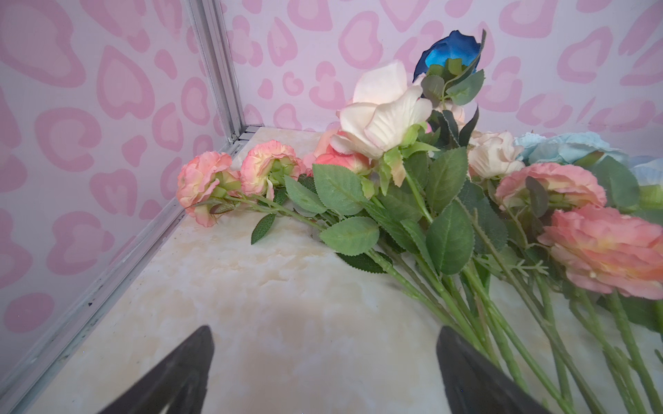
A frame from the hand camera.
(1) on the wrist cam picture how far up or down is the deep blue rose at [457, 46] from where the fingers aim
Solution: Up: 120 mm
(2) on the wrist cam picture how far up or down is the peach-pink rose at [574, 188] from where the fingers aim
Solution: Up: 10 mm
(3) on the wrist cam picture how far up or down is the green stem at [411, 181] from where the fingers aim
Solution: Up: 18 mm
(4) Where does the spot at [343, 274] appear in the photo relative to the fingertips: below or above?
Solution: Above
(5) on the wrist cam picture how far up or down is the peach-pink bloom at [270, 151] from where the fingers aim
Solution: Up: 22 mm
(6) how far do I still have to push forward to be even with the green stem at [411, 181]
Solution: ~119 mm
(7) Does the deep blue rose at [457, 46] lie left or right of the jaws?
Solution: Right
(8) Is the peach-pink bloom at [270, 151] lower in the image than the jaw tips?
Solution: No
